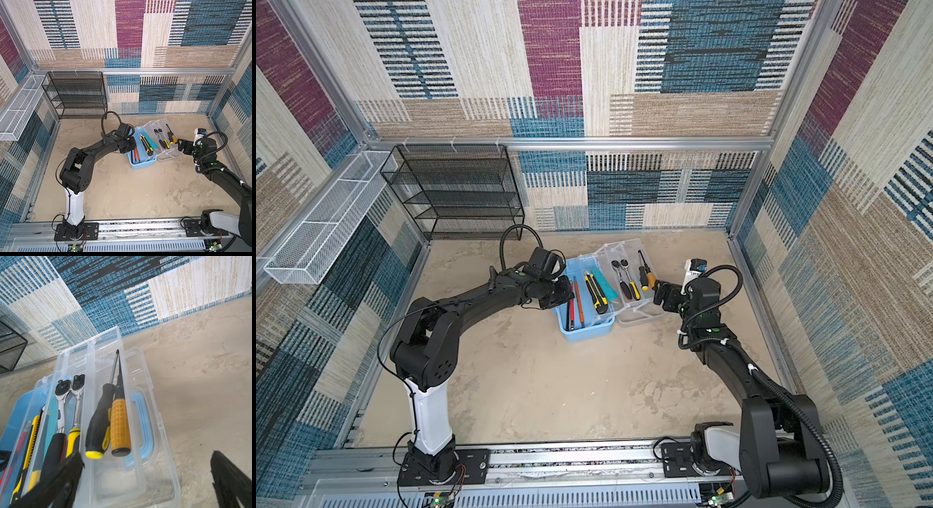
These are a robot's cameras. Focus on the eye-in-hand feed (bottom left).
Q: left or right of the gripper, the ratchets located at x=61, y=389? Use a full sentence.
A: In this image, the ratchets located at x=61, y=389 sits on the gripper's left.
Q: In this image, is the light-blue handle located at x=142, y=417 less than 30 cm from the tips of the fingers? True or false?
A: True.
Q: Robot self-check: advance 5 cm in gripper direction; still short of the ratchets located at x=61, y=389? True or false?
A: True.
